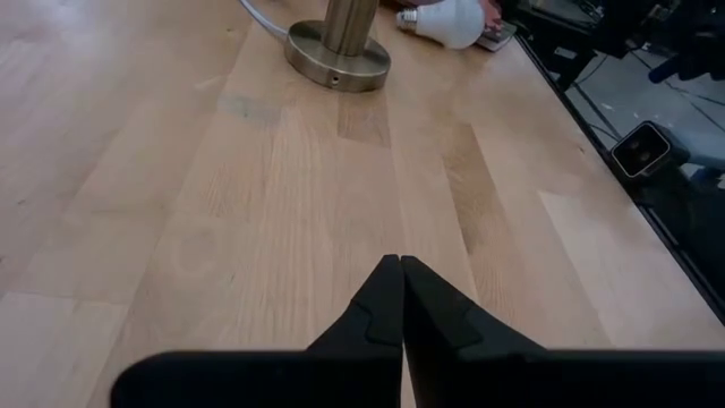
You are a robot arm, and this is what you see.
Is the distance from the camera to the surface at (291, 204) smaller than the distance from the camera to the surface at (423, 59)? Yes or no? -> Yes
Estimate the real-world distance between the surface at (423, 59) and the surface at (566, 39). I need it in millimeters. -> About 446 mm
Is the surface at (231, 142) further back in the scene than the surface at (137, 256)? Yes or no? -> Yes
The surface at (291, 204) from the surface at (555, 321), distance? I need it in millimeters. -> About 171 mm
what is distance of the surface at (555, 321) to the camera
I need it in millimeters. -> About 218 mm
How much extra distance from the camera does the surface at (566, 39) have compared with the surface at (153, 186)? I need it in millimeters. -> About 496 mm
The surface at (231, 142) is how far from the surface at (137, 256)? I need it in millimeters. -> About 94 mm
